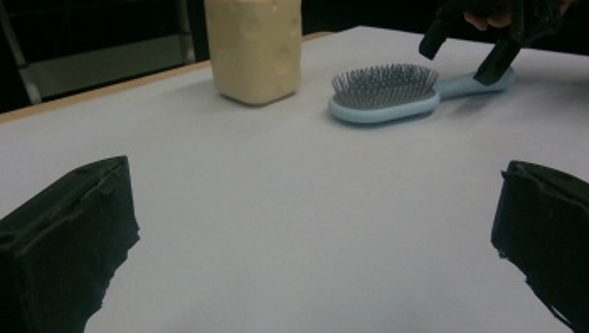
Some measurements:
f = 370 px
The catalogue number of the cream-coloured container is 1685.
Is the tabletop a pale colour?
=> Yes, it is.
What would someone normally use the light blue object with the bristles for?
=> It is used for brushing and detangling hair.
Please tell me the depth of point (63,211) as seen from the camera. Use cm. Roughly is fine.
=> 7
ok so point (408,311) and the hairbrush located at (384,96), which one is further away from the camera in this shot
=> hairbrush located at (384,96)
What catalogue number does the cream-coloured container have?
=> 1685
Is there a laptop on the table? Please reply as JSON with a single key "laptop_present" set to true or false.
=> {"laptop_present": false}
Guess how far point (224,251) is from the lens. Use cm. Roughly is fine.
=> 21
